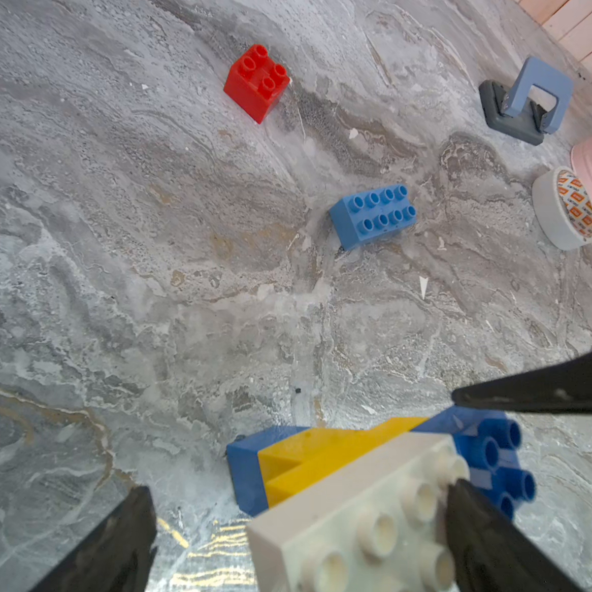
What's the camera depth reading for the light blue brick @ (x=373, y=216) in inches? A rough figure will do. 10 inches
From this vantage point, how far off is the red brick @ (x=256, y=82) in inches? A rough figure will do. 9 inches
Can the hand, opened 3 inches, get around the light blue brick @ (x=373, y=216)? yes
